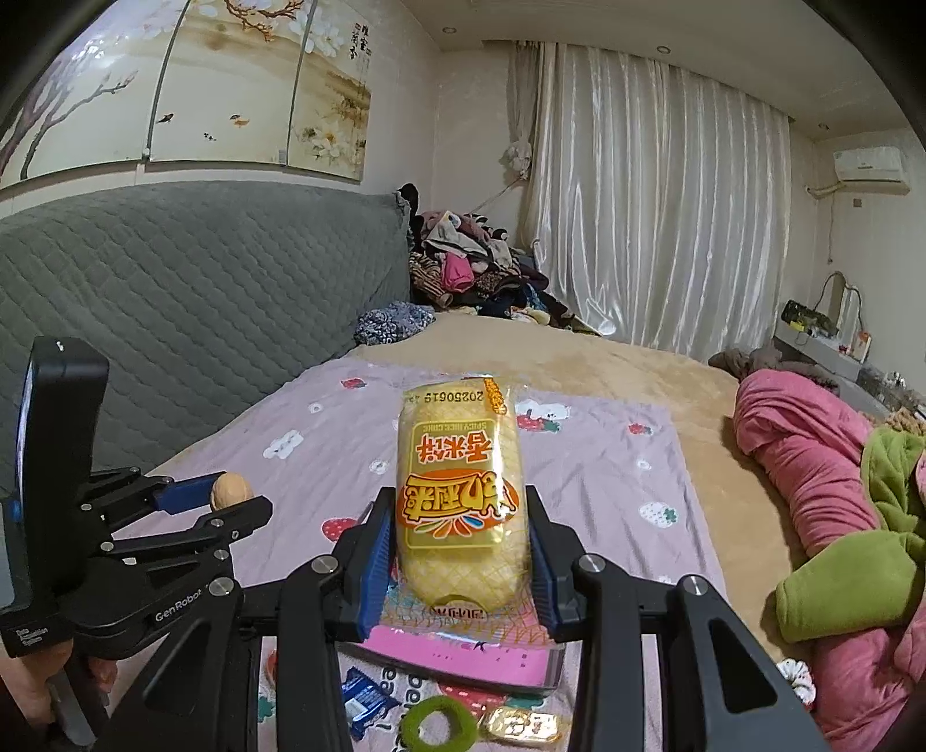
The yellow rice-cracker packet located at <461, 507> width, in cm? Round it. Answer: about 4 cm
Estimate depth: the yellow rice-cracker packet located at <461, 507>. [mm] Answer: about 95 mm
